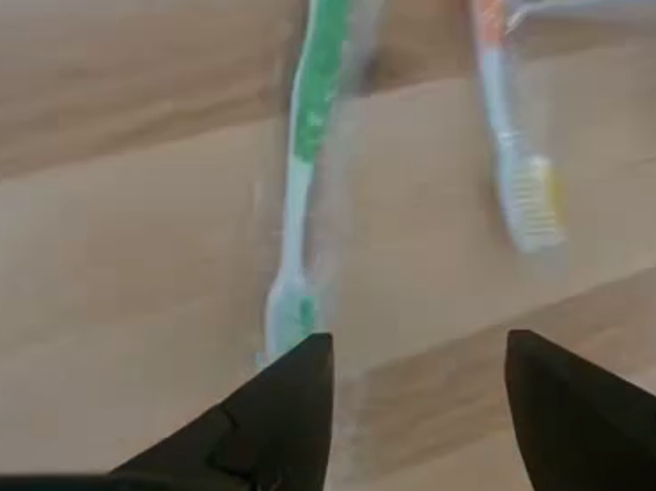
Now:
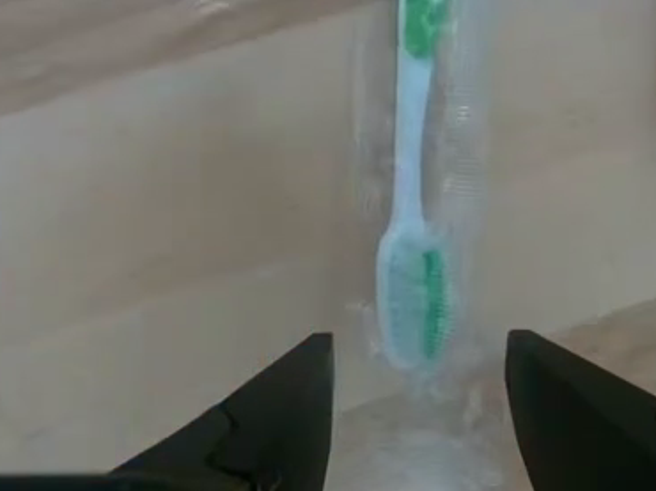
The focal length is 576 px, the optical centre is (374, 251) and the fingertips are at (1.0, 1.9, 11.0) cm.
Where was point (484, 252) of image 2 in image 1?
[345, 301]
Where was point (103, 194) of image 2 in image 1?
[53, 250]
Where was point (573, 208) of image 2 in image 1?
[409, 270]
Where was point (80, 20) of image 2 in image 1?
[48, 120]
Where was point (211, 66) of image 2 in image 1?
[148, 158]
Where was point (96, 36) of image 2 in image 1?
[59, 132]
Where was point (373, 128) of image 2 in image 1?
[266, 208]
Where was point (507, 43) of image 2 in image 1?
[366, 153]
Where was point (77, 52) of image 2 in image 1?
[42, 143]
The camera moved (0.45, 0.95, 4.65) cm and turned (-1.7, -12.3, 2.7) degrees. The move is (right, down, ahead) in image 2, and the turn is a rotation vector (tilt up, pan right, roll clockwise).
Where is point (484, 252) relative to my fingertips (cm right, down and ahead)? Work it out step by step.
Match in image 1: (345, 301)
Lens distortion: small
With the camera's turn undone = (345, 301) rotated by (1.7, 12.3, -2.7) degrees = (471, 283)
Disparity in y = 283 - 252 = 31 px
Pixels from centre = 283 - 251 = 32 px
Depth = (focal length × move down - pixels from centre × move ahead) / disparity = (576 × 0.95 - 32 × 4.65) / 31 = (547.2 - 148.8) / 31 = 398.4 / 31 = 12.9 cm
Right of the camera = (x - centre x) × depth / focal length = (484 - 374) × 12.9 / 576 = 2.5 cm
Down from the camera = (y - centre y) × depth / focal length = (252 - 251) × 12.9 / 576 = 0.0 cm
Offset = (right, down, depth) - fingertips = (2.5, 0.0, 12.9) - (1.0, 1.9, 11.0) = (1.5, -1.9, 1.9) cm
Between the fingers? no
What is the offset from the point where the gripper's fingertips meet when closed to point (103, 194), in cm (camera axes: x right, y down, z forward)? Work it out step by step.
Match in image 1: (53, 250)
Lens distortion: small
With the camera's turn undone = (53, 250) rotated by (1.7, 12.3, -2.7) degrees = (200, 245)
Disparity in x = 200 - 103 = 97 px
Pixels from centre = 200 - 374 = -174 px
Depth = (focal length × move right - pixels from centre × move ahead) / disparity = (576 × 0.45 - (-174) × 4.65) / 97 = (259.2 - (-809.1)) / 97 = 1068.3 / 97 = 11.0 cm
Right of the camera = (x - centre x) × depth / focal length = (103 - 374) × 11.0 / 576 = -5.2 cm
Down from the camera = (y - centre y) × depth / focal length = (194 - 251) × 11.0 / 576 = -1.1 cm
Offset = (right, down, depth) - fingertips = (-5.2, -1.1, 11.0) - (1.0, 1.9, 11.0) = (-6.2, -3.0, 0.0) cm
Between the fingers? no
